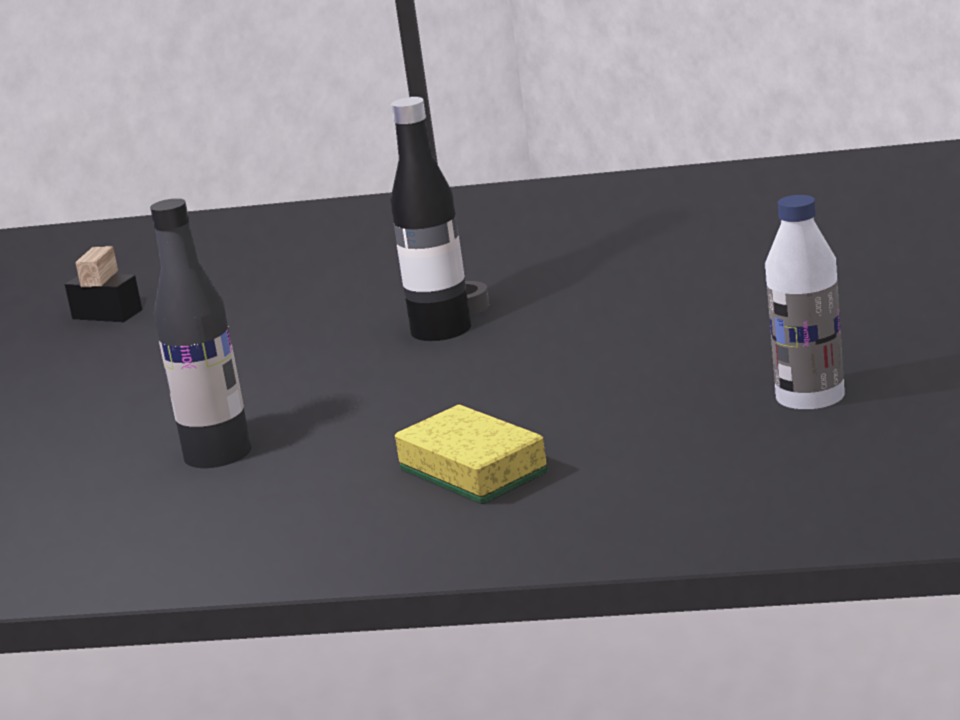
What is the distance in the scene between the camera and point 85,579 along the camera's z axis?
1.56 m

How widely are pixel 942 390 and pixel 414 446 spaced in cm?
44.6

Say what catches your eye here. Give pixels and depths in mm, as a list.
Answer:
- sponge (471, 453): 1602 mm

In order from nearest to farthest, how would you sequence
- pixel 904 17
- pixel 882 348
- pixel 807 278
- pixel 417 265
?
1. pixel 807 278
2. pixel 882 348
3. pixel 417 265
4. pixel 904 17

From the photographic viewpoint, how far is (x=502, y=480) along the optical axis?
5.240 ft

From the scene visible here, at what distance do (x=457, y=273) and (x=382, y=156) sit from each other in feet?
8.99

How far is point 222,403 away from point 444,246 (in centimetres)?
30.2

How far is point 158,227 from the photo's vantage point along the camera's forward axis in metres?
1.66

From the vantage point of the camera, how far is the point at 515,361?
185.4 centimetres

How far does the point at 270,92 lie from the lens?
4357 millimetres

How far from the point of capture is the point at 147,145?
4163mm

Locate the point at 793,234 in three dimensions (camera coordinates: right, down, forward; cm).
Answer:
(25.6, -10.3, 163.1)

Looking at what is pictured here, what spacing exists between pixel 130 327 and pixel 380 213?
0.37m

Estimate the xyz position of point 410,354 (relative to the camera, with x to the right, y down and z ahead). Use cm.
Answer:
(-6.6, -0.5, 190.3)

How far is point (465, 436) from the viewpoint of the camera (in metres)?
1.63

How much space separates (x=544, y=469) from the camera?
5.330 feet

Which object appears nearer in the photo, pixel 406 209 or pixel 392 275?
pixel 406 209

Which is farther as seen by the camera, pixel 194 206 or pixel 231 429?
pixel 194 206
